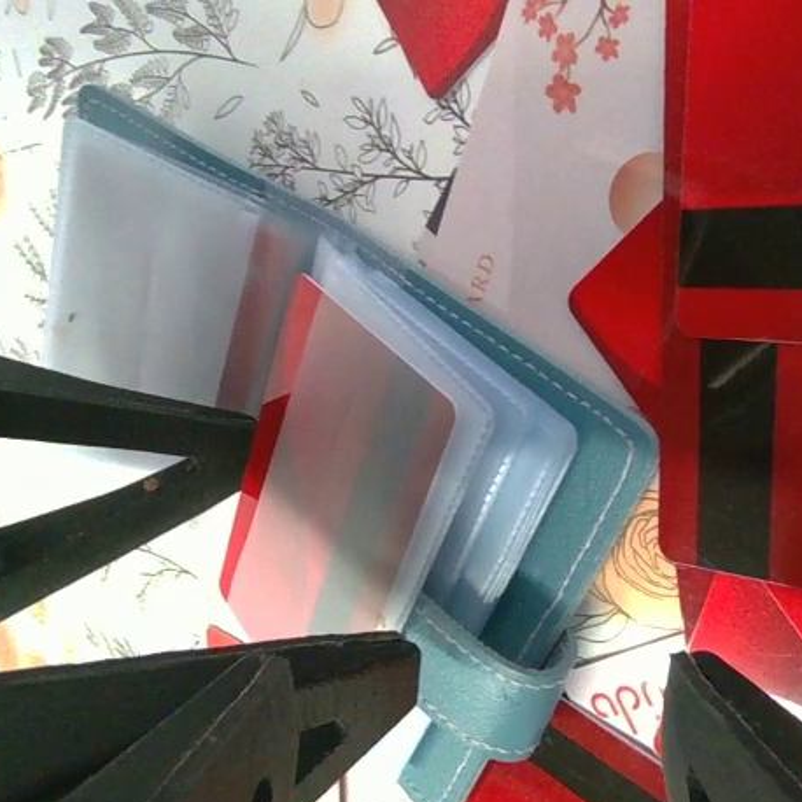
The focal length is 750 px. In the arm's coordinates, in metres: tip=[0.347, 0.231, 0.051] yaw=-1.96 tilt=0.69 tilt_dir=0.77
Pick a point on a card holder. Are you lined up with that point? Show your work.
Card holder: pixel (482, 696)
Spot straight below the gripper: (639, 589)
Gap right in the picture ≈ -0.020 m
Gap up in the picture ≈ -0.018 m
Picture right, in the arm's axes = (cos(yaw), sin(yaw)) = (cos(-1.96), sin(-1.96)) = (-0.379, -0.925)
Picture up, in the arm's axes = (-sin(yaw), cos(yaw)) = (0.925, -0.379)
Move = gap right * picture right + gap up * picture up = -0.020 * (-0.379, -0.925) + (-0.018) * (0.925, -0.379) = (-0.009, 0.025) m
Target = tip + move = (0.347, 0.231) + (-0.009, 0.025) = (0.338, 0.256) m
Length of the move = sqrt((-0.009)^2 + 0.025^2) = 0.027 m
Lined up (within 0.02 m)? 0.027 >= 0.02, so no
